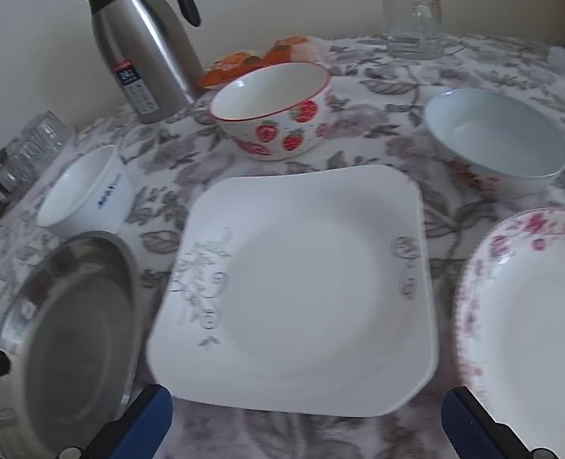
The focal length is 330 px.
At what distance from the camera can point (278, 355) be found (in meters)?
0.182

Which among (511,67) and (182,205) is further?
(511,67)

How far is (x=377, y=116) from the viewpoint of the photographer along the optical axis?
311 millimetres

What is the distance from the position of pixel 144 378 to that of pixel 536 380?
25.8 centimetres

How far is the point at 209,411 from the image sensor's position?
0.572ft

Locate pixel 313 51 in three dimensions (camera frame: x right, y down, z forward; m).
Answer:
(0.037, -0.246, 0.396)

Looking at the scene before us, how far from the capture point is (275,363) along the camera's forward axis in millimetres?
179

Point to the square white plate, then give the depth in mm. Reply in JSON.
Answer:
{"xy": [298, 289], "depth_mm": 207}

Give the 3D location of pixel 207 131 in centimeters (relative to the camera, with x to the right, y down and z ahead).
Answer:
(-9.0, -12.0, 37.1)

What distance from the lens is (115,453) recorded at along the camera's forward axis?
5.9 centimetres

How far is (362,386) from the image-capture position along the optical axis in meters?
0.142

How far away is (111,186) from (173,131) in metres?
0.144

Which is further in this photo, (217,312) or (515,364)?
(217,312)

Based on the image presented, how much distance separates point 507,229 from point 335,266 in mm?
117

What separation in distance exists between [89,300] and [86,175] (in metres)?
0.163

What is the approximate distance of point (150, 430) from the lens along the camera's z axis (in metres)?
0.078

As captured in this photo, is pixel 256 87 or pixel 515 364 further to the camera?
pixel 256 87

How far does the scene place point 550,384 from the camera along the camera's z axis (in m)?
0.121
